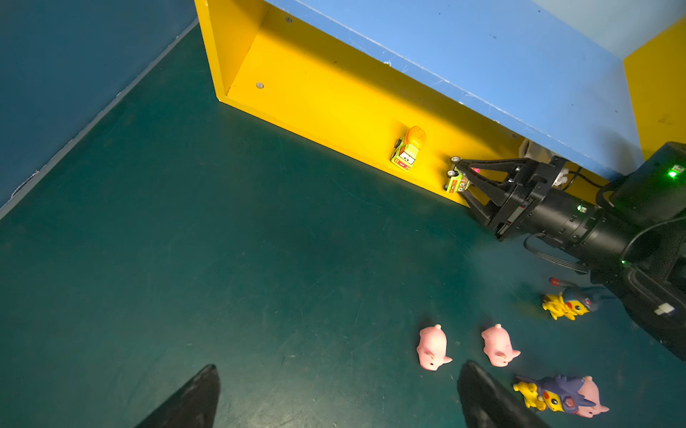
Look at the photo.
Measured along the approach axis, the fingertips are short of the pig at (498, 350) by 5.7 in.
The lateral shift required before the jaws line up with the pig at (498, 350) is 8.0 in to the right.
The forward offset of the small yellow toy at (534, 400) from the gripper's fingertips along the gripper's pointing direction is 4.6 in.
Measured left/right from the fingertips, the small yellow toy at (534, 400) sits 9.7 in to the right.
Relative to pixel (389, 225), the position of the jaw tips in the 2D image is lower.
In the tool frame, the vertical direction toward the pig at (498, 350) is down.
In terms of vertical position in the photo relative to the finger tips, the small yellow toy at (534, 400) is further down.
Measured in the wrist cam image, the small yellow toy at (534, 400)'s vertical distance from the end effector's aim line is 8.7 in down.
